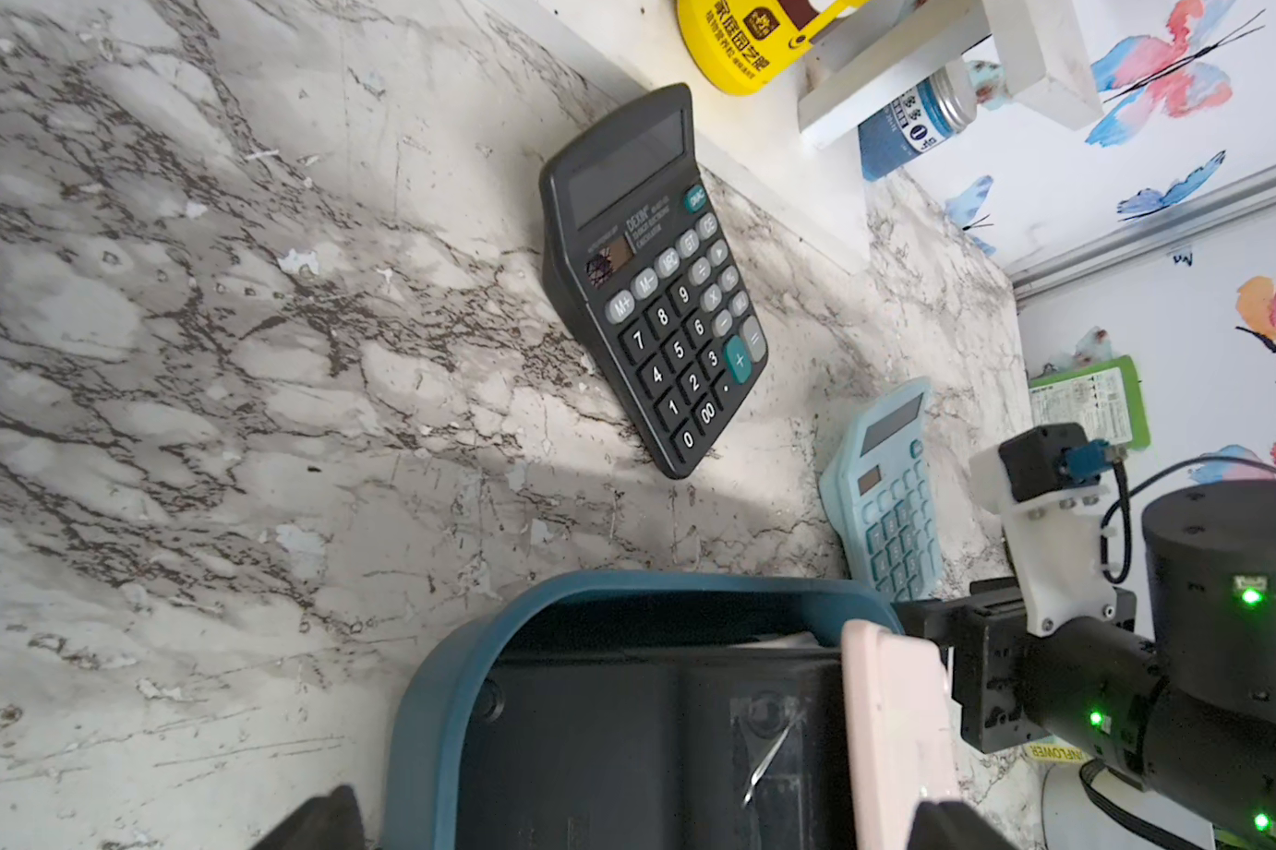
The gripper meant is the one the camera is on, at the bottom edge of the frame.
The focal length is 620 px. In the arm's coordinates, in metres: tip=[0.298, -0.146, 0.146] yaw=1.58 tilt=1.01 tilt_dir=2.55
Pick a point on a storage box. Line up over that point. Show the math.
Storage box: pixel (409, 777)
Spot straight below the gripper: (430, 779)
Offset right in the picture ≈ 0.007 m, ignoring height (the point only appears left of the landing spot because of the viewpoint)
Offset up in the picture ≈ -0.002 m
Picture right, in the arm's axes = (cos(yaw), sin(yaw)) = (cos(1.58), sin(1.58)) = (-0.009, 1.000)
Picture up, in the arm's axes = (-sin(yaw), cos(yaw)) = (-1.000, -0.009)
Move = offset right × picture right + offset up × picture up = 0.007 × (-0.009, 1.000) + (-0.002) × (-1.000, -0.009) = (0.002, 0.007) m
Target = tip + move = (0.298, -0.146) + (0.002, 0.007) = (0.300, -0.139) m
Length of the move = √(0.002² + 0.007²) = 0.007 m
Lined up before moving (within 0.02 m)? 0.007 < 0.02, so yes
